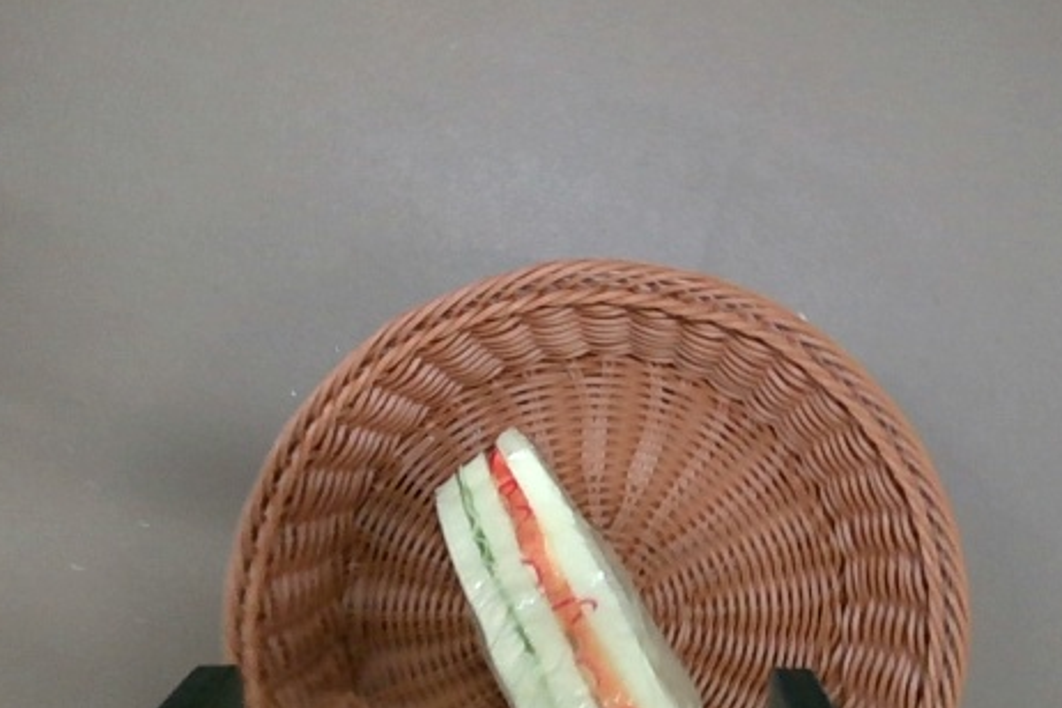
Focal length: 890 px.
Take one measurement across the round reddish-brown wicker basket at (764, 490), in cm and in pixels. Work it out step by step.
Actual span: about 28.8 cm
Opposite edges: (226, 603), (964, 593)
Span in pixels = sqrt((964 - 226)^2 + (603 - 593)^2) = 738 px
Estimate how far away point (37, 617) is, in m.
0.397
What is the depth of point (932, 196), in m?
0.398
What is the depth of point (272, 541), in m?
0.342
